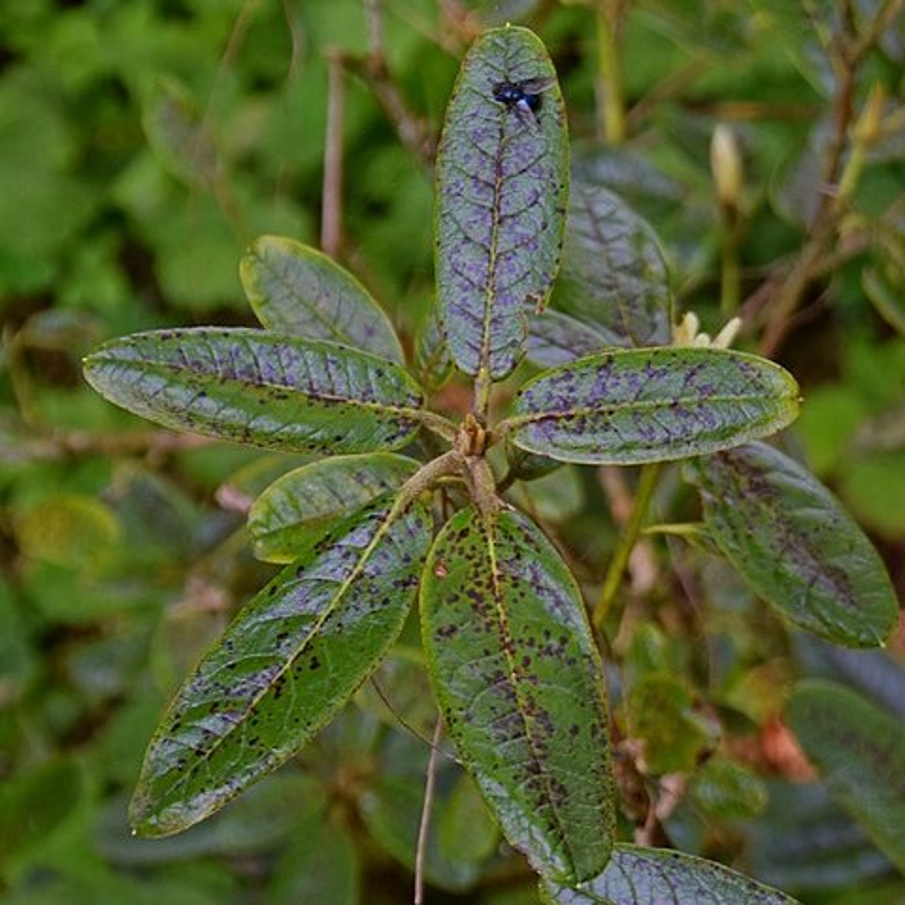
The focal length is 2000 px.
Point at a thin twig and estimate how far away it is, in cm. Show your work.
Pixel: (334, 161)
Endpoints: (332, 257), (336, 53)
Size in pixels = sqrt((336 - 332)^2 + (257 - 53)^2) = 204 px
Physical size: about 4.7 cm
Distance from the camera = focal length * physical size / size in pixels = 2000 * 4.7 / 204 = 46.1 cm
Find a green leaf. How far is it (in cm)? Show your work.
Pixel: (523, 687)
Endpoints: (470, 510), (575, 879)
Size in pixels = sqrt((575 - 470)^2 + (879 - 510)^2) = 384 px
Physical size: about 5.2 cm
Distance from the camera = focal length * physical size / size in pixels = 2000 * 5.2 / 384 = 27.1 cm
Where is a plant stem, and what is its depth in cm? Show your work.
Pixel: (626, 543)
Endpoints: (596, 628), (655, 462)
Size in pixels = sqrt((655 - 596)^2 + (628 - 462)^2) = 176 px
Physical size: about 2.9 cm
Distance from the camera = focal length * physical size / size in pixels = 2000 * 2.9 / 176 = 33.0 cm
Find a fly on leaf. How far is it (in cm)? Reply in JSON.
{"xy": [523, 97], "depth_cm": 29.3}
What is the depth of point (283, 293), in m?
0.33
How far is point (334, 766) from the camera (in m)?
0.49
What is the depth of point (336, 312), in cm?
33.1
